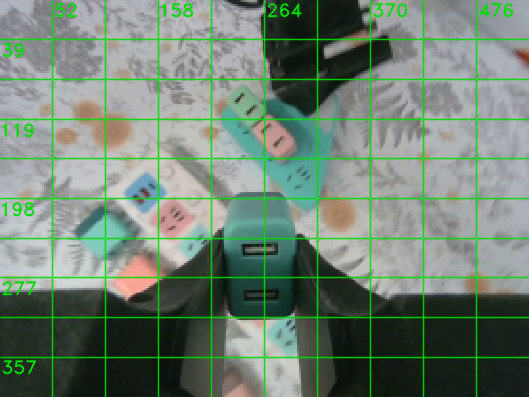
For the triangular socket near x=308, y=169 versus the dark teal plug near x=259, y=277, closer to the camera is the dark teal plug.
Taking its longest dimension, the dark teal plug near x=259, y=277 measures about 2.0 in.
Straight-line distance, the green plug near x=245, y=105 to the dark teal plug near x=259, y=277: 9.4 in.
